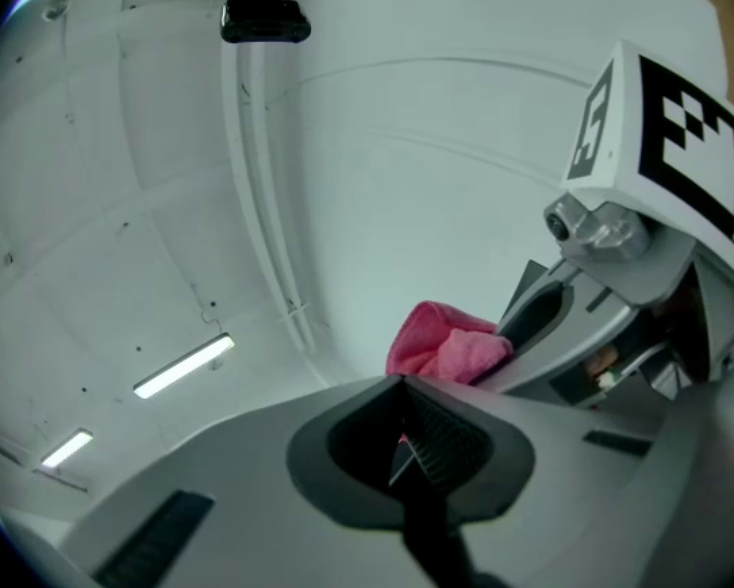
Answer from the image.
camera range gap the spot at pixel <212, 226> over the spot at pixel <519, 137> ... 1.3 metres
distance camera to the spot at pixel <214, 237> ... 1.7 metres
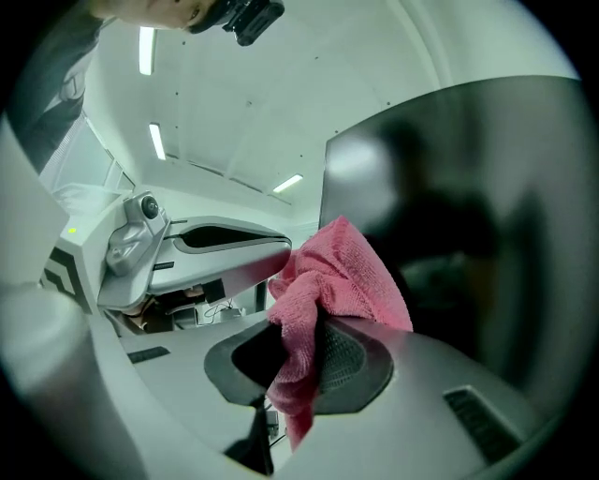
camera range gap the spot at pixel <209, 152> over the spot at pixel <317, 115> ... 1.0 metres
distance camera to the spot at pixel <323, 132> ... 2.2 metres
